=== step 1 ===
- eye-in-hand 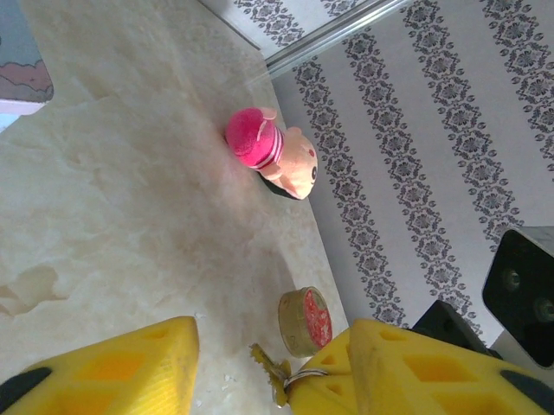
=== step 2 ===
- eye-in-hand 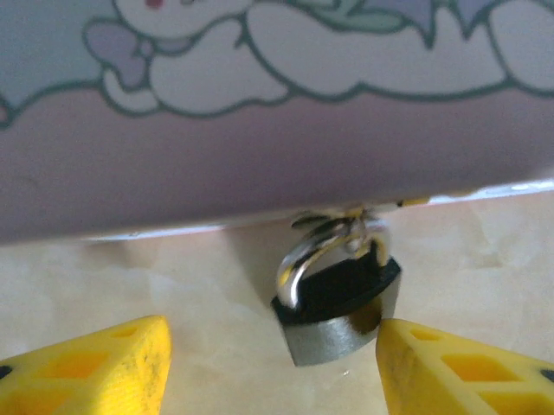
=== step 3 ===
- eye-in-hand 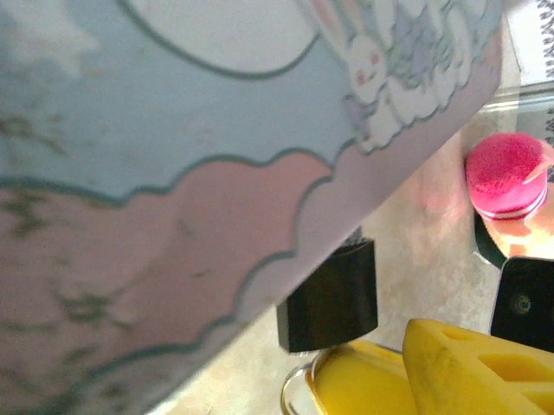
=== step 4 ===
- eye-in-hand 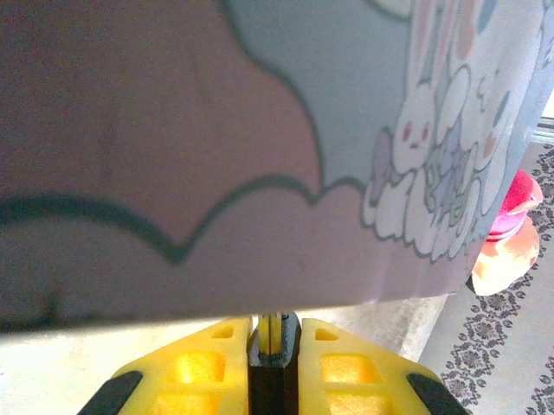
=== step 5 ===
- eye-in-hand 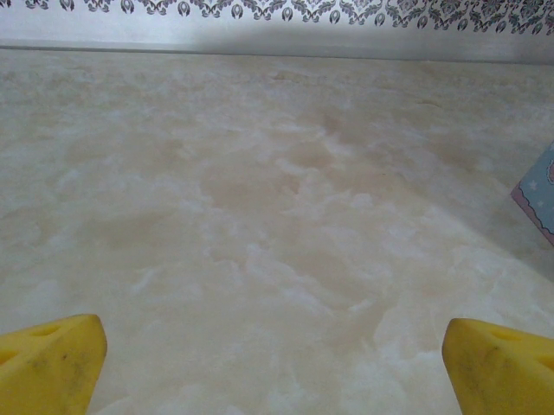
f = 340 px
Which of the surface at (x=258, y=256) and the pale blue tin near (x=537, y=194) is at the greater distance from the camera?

Farther: the pale blue tin near (x=537, y=194)

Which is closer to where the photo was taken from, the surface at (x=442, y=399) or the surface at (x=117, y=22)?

Looks like the surface at (x=442, y=399).

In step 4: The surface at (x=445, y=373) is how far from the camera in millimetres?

Depth: 651 mm.

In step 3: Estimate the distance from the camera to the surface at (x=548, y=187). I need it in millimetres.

About 355 mm.

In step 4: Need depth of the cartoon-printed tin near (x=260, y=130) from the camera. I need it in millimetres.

It's about 48 mm away.

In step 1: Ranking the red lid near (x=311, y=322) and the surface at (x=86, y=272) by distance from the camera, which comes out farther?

The more distant is the red lid near (x=311, y=322).

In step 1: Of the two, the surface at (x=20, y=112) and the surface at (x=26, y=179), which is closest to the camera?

The surface at (x=20, y=112), by the look of it.

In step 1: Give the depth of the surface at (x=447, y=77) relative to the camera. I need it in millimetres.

I'd say 696 mm.

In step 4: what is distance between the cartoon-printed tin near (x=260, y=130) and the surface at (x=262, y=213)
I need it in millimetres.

It comes to 12 mm.

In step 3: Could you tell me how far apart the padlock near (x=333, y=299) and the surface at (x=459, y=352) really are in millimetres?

It comes to 34 mm.

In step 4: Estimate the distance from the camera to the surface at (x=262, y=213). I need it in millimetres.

Depth: 52 mm.

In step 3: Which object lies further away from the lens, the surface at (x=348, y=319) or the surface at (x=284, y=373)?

I'd go with the surface at (x=284, y=373).

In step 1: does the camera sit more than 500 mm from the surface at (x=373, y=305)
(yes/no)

yes

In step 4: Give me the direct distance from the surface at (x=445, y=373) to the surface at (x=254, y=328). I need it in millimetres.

My estimate is 721 mm.

